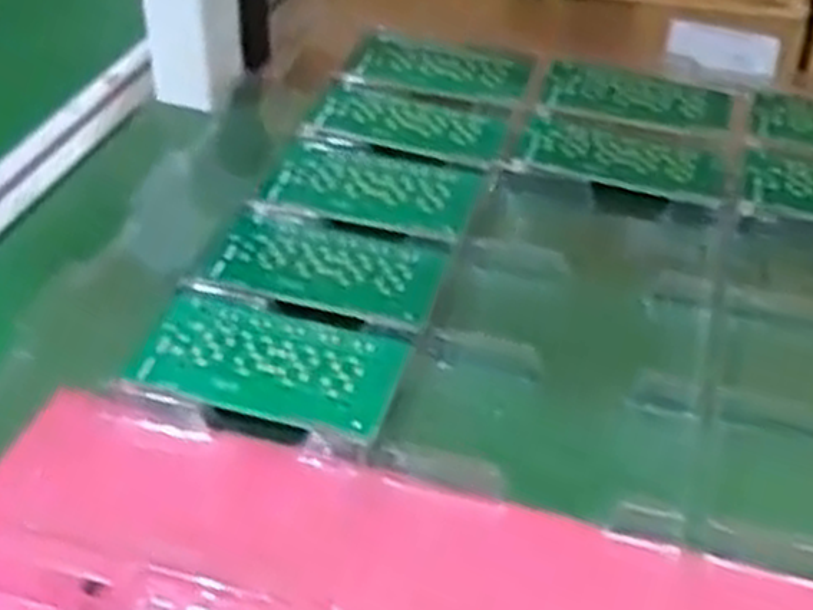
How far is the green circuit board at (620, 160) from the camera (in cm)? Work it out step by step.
Edges: (522, 137), (723, 179)
Real size ≈ 11.0 cm
Size in the image = sqrt((723 - 522)^2 + (179 - 137)^2) = 205 px
Focal length ≈ 1160 px
Distance from the camera = focal length * real size / size in the image = 1160 * 11.0 / 205 = 62.2 cm
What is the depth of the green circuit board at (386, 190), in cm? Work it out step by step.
Edges: (272, 171), (471, 210)
Real size ≈ 10.5 cm
Size in the image = sqrt((471 - 272)^2 + (210 - 171)^2) = 203 px
Distance from the camera = focal length * real size / size in the image = 1160 * 10.5 / 203 = 60.0 cm
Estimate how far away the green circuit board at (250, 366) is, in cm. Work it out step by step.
Edges: (148, 336), (393, 396)
Real size ≈ 10.6 cm
Size in the image = sqrt((393 - 148)^2 + (396 - 336)^2) = 252 px
Distance from the camera = focal length * real size / size in the image = 1160 * 10.6 / 252 = 48.8 cm
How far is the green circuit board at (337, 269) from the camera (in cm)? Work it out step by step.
Edges: (216, 242), (436, 294)
Real size ≈ 10.5 cm
Size in the image = sqrt((436 - 216)^2 + (294 - 242)^2) = 226 px
Distance from the camera = focal length * real size / size in the image = 1160 * 10.5 / 226 = 53.9 cm
